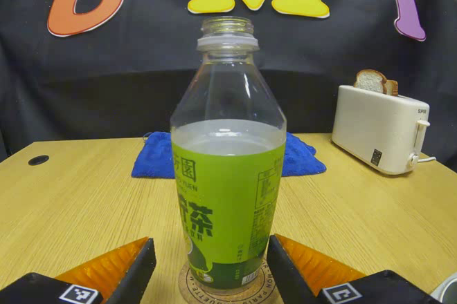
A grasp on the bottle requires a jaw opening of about 5.1 cm.
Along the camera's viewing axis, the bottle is 9.0 cm out.
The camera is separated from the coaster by 12.8 cm.
